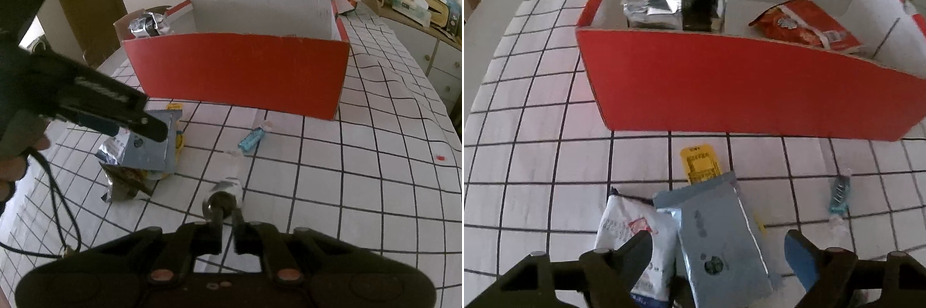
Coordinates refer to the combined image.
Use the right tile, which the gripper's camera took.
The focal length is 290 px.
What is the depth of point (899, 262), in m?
0.079
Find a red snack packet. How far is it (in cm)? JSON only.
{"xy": [803, 24], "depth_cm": 25.9}
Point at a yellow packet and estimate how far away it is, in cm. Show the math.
Position in the image: (701, 163)
Edge pixels: (683, 168), (717, 156)
Span in pixels = sqrt((717 - 683)^2 + (168 - 156)^2) = 36 px
Physical span: about 2.6 cm
Depth = focal length * physical span / span in pixels = 290 * 2.6 / 36 = 20.9 cm
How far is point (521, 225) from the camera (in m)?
0.181
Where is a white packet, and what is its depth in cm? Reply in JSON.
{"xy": [662, 251], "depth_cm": 17.2}
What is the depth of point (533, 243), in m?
0.178
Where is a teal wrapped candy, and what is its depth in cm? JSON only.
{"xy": [839, 194], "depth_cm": 21.7}
